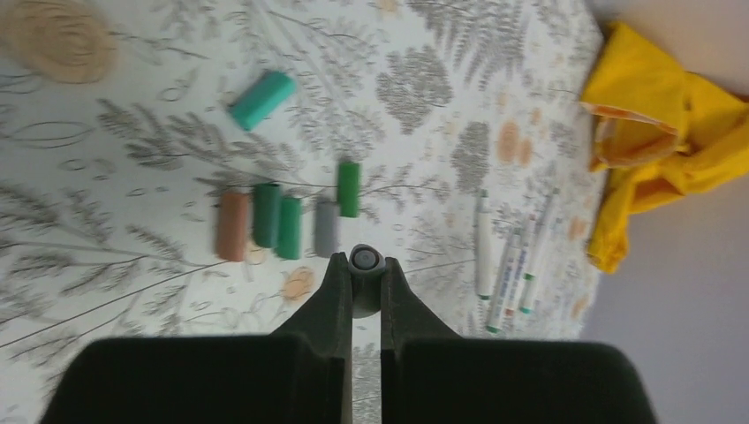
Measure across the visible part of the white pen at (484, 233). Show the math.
Actual span ≈ 10.5 cm
Edges: (484, 190), (484, 299)
Span in pixels = 299 - 190 = 109 px
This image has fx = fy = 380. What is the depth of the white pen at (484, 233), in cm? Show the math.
Depth = focal length × actual span / span in pixels = 380 × 10.5 / 109 = 36.6 cm
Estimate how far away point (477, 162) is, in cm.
31.8
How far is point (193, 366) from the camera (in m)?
0.032
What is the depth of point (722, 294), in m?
0.631
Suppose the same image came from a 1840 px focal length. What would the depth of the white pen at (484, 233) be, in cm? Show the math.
Depth = focal length × actual span / span in pixels = 1840 × 10.5 / 109 = 177.2 cm
